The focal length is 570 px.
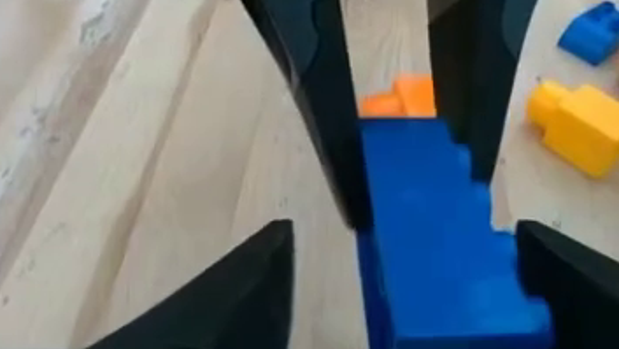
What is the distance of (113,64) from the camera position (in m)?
0.356

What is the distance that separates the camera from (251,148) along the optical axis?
31.1 cm

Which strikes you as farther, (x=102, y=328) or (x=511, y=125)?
(x=511, y=125)

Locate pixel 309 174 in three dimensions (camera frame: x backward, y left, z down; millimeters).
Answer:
(-300, -1, 0)

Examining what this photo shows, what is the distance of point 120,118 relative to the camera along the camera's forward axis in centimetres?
32.5

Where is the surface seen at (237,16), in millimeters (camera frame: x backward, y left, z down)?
(-392, 49, -110)

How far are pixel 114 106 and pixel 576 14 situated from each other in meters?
0.331

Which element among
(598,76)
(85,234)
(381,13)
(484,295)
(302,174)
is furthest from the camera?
(381,13)

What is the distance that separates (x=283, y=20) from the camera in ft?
0.376

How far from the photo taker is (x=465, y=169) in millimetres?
101

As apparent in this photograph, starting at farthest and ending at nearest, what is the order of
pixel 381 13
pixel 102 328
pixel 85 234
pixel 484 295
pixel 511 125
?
1. pixel 381 13
2. pixel 511 125
3. pixel 85 234
4. pixel 102 328
5. pixel 484 295

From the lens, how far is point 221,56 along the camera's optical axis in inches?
14.28

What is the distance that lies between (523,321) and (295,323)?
179mm

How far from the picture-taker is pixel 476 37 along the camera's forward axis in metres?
0.119

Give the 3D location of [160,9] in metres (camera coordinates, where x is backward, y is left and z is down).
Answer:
(-0.396, 0.103, -0.115)

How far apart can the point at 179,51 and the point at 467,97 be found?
10.88 inches

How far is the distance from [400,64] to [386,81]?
22 mm

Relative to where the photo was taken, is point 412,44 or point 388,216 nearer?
point 388,216

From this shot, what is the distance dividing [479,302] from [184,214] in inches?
8.74

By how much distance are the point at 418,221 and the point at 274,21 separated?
5.2 cm

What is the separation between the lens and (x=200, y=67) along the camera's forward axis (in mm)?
356

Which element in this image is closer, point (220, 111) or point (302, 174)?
point (302, 174)

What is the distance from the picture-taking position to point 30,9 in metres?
0.391
